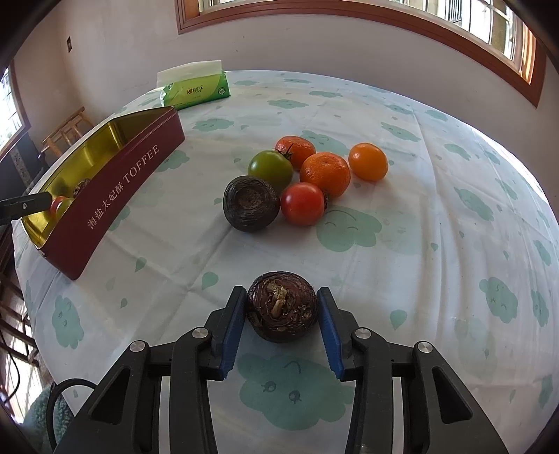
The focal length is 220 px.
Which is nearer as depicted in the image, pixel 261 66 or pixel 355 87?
pixel 355 87

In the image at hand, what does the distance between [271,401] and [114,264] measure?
162 millimetres

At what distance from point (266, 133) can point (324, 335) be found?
235mm

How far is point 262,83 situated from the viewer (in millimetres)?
401

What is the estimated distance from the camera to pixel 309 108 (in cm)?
30.0

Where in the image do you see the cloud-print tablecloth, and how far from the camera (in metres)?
[437, 244], 0.148 metres

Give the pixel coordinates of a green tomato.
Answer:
(271,169)

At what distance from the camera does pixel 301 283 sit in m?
0.113

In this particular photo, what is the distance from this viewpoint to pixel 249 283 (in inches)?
5.37

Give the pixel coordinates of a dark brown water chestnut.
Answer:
(282, 310)

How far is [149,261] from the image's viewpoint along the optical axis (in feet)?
0.478

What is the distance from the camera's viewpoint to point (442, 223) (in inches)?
6.34

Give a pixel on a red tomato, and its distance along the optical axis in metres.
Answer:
[302,203], 0.145 metres

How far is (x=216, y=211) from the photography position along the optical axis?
6.79 inches

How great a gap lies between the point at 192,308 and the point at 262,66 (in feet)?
2.955

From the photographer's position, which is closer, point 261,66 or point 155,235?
point 155,235

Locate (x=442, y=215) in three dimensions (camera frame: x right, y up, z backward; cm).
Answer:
(15.9, 2.1, -16.7)

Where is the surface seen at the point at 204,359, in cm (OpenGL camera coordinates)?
(-2.7, -4.4, -6.5)

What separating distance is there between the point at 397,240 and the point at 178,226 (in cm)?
17.8

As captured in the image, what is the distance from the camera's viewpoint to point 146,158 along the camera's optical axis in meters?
0.199

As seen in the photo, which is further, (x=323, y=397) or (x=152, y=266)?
(x=152, y=266)
